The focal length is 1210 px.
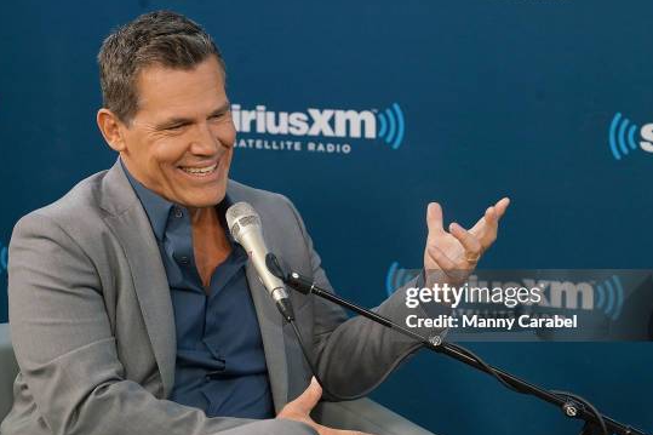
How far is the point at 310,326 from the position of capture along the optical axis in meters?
3.05

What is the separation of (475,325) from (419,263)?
89 cm

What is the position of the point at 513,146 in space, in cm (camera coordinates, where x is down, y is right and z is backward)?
(-22, 57, -367)

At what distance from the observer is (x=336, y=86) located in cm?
378

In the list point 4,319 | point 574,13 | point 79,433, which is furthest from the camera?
point 4,319

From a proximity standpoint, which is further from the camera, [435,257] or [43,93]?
[43,93]

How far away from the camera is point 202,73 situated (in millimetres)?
2771

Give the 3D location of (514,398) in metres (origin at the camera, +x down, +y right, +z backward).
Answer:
(0.58, 0.60, -3.87)

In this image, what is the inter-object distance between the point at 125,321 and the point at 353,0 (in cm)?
146

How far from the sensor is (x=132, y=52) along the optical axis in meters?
2.74

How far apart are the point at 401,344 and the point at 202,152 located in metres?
0.67

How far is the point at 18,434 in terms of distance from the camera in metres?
2.77

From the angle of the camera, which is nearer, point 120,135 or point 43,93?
point 120,135

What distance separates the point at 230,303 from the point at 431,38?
121 cm

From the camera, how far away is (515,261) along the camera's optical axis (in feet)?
12.2

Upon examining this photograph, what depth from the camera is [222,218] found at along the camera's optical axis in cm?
297

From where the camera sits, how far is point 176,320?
281cm

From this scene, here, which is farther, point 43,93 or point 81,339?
point 43,93

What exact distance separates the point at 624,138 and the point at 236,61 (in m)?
1.23

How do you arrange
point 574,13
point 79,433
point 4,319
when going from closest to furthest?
point 79,433, point 574,13, point 4,319

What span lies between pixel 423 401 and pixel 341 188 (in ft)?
2.45

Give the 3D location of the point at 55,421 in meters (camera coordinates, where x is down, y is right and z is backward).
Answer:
(0.44, -0.58, -2.59)

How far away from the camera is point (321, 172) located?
385 centimetres
